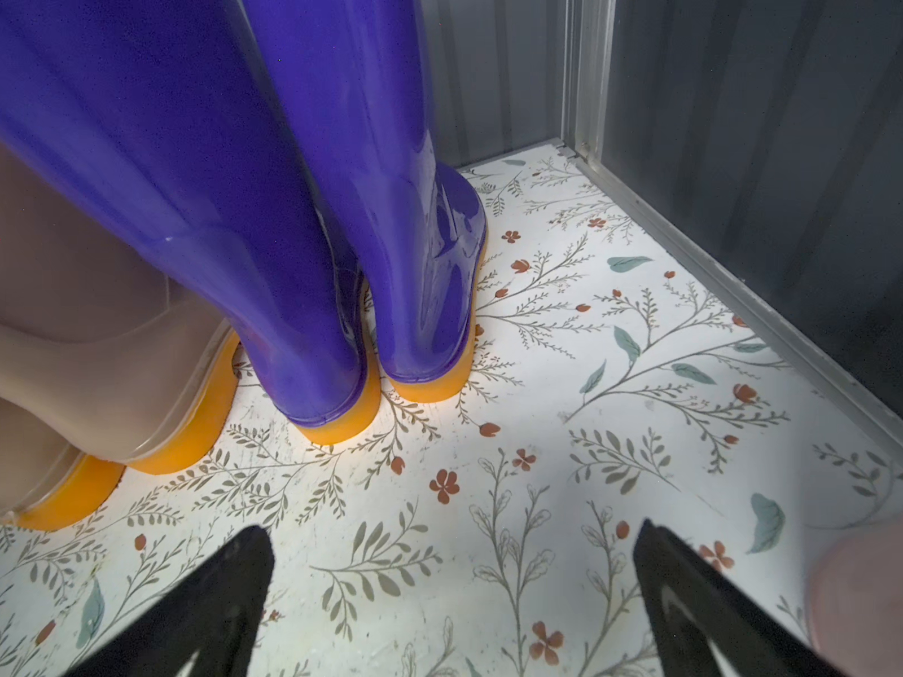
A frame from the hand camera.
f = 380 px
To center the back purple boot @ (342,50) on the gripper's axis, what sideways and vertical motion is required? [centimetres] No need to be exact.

left 3 centimetres; up 10 centimetres

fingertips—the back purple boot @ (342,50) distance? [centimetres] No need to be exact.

12 centimetres

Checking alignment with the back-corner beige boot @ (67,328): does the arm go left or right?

left

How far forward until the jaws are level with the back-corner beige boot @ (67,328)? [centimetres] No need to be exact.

10 centimetres

